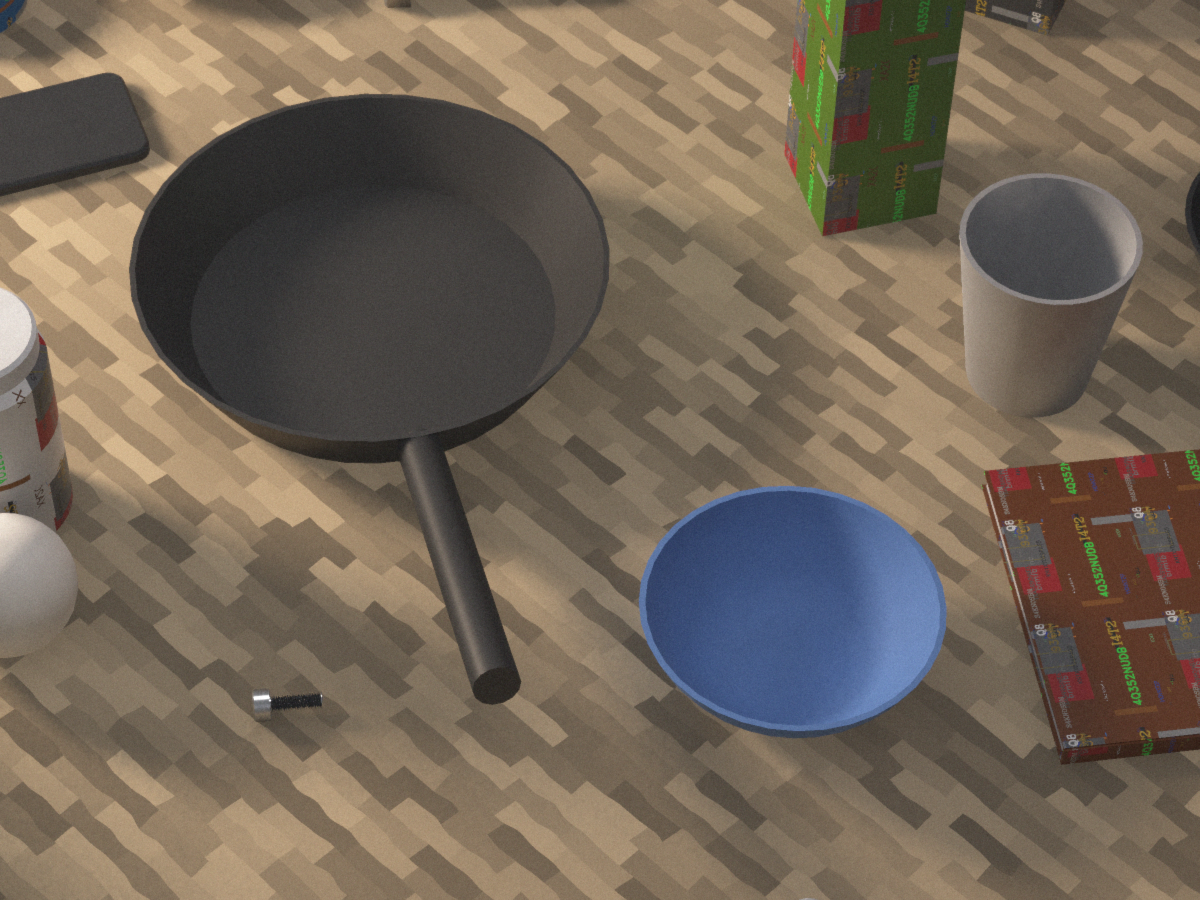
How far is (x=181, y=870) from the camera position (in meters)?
1.362

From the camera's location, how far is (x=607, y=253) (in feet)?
5.073

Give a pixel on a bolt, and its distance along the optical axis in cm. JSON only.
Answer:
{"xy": [290, 702], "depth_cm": 140.9}

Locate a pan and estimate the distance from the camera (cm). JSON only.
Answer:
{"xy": [377, 299], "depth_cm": 158.0}

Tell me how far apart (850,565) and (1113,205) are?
8.80 inches

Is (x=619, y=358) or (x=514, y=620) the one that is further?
(x=619, y=358)

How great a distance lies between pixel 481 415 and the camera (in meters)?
1.476

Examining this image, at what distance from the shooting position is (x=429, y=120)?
5.310 feet

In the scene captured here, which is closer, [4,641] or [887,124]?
[4,641]

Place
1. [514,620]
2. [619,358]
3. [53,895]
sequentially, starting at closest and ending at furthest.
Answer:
[53,895], [514,620], [619,358]

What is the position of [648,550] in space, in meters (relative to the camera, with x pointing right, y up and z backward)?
(0.023, -0.048, -1.482)

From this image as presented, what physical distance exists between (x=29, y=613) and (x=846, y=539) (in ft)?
1.247

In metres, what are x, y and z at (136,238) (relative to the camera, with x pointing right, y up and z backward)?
(-0.233, 0.106, -1.548)

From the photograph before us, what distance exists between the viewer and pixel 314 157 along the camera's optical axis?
5.321 ft

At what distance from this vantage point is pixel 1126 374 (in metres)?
1.559

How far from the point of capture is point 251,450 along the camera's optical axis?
151.8 cm

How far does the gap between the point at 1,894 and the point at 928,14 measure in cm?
61.2

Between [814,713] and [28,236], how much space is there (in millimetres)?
500

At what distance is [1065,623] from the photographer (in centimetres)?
144.2
